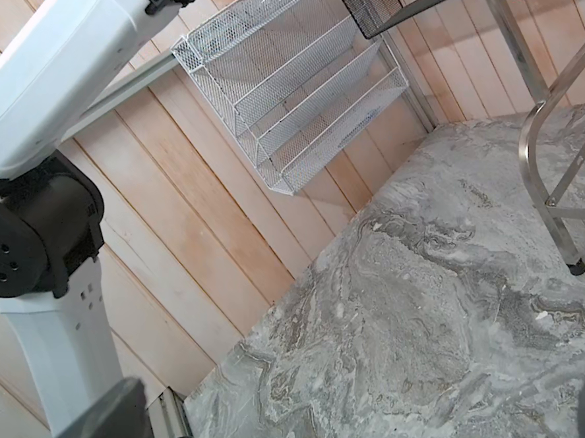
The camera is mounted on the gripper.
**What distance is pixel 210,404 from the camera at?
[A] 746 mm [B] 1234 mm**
[A]

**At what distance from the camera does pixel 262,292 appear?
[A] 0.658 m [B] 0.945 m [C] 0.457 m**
[B]

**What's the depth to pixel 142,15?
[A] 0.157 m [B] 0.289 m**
[B]

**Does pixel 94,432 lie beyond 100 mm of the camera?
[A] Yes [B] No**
[B]

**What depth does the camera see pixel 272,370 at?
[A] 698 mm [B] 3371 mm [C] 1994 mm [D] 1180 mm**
[A]

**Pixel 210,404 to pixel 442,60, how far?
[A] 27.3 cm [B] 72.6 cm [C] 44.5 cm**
[B]

